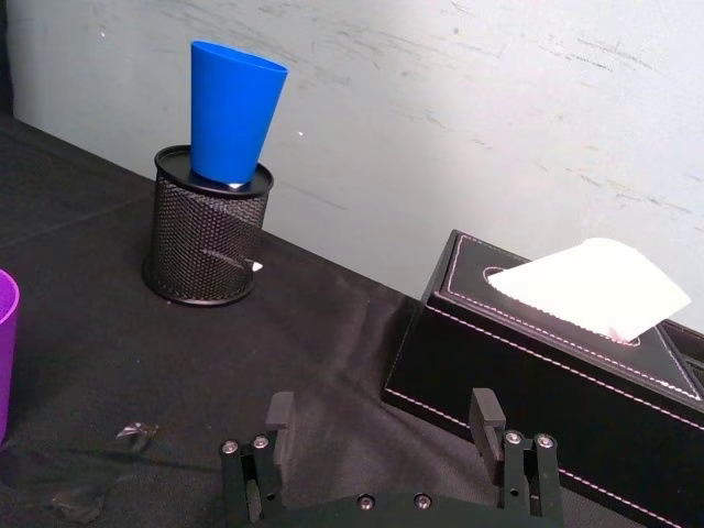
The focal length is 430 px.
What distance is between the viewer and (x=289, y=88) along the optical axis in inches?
26.57

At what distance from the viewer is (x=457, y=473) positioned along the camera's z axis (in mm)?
270

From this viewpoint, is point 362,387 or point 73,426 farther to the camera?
point 362,387

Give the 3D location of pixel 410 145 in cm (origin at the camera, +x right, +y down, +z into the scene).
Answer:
(8.8, -17.7, 64.4)

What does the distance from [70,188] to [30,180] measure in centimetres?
3.4

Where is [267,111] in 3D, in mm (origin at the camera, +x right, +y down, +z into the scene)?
(-55, -101, 285)

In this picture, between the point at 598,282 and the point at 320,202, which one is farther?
the point at 320,202

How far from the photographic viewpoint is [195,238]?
11.85 inches

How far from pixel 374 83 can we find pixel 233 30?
24.4cm

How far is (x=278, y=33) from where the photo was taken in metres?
0.649

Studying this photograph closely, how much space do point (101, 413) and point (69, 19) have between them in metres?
0.832

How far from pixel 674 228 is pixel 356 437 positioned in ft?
1.773

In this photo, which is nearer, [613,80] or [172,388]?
[172,388]

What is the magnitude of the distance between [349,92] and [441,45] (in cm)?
14.6

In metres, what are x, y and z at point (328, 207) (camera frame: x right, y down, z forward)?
(-0.039, -0.096, 0.729)

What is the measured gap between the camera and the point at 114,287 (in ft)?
1.045

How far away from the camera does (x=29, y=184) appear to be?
0.402 m

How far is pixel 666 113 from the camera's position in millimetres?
524

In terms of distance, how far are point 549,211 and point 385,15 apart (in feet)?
1.167

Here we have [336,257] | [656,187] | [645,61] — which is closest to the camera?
[645,61]

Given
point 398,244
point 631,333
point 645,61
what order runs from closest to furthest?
point 631,333
point 645,61
point 398,244

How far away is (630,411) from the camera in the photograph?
25.2 cm

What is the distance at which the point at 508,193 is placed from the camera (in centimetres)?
62.2
